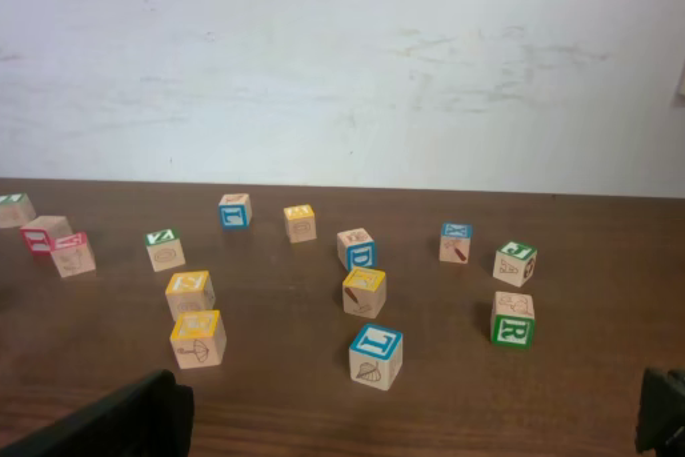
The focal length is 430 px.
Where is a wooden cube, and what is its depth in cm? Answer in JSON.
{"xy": [199, 337], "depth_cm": 31.5}
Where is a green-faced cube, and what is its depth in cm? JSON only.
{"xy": [512, 315], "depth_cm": 33.9}
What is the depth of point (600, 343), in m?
0.356
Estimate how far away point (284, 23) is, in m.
0.538
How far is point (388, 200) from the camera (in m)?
0.602
